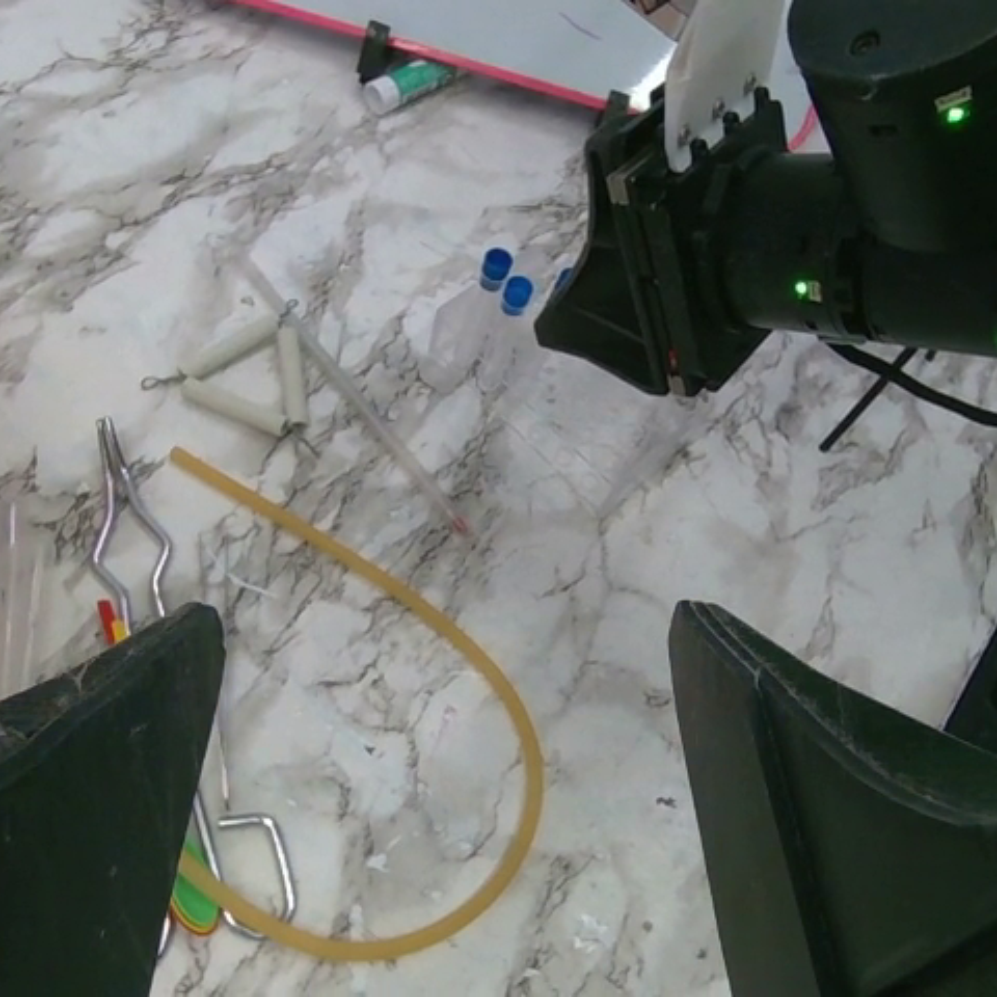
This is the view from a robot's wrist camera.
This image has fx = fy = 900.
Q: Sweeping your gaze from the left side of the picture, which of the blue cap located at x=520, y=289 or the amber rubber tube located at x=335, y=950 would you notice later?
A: the blue cap
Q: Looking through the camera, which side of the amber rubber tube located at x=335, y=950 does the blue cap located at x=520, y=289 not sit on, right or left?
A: left
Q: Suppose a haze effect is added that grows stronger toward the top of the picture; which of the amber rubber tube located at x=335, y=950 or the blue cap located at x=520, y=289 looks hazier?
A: the blue cap
